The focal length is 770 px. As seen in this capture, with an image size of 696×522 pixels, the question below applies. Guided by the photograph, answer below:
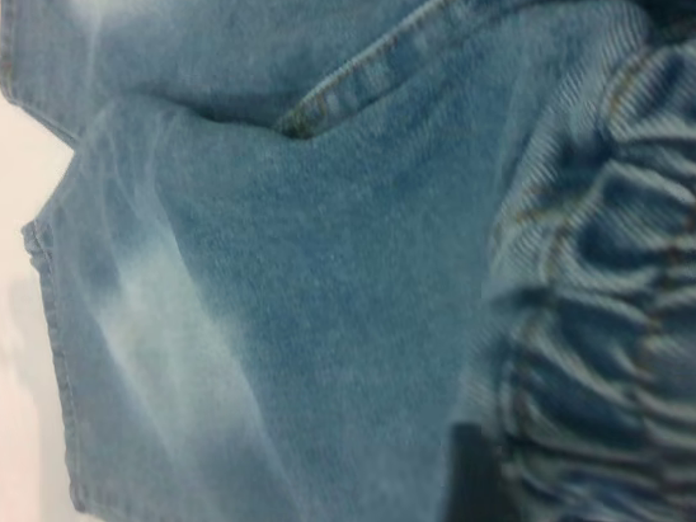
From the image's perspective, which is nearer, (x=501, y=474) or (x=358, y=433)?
(x=501, y=474)

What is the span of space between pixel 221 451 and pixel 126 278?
0.101 meters

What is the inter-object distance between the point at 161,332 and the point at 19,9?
0.743 feet

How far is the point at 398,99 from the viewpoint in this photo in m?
0.223

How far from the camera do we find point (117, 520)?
0.422 meters

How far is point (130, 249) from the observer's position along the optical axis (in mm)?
363

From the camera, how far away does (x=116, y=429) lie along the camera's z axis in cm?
41.0

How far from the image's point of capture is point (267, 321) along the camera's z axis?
26.7 centimetres

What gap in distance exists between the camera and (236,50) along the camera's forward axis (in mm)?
279

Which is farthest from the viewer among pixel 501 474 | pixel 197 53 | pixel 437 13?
pixel 197 53

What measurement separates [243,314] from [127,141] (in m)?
0.110

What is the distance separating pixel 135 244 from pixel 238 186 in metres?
0.116

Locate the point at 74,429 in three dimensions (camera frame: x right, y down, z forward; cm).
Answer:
(-16.1, 9.9, 45.7)

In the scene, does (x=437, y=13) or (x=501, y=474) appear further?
(x=437, y=13)

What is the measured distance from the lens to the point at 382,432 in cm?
24.3

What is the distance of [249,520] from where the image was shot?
31.3 cm

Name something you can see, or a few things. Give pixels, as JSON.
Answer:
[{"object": "gathered waistband", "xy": [639, 315]}]

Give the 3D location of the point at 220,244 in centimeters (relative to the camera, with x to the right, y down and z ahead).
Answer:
(-4.5, -0.6, 27.2)
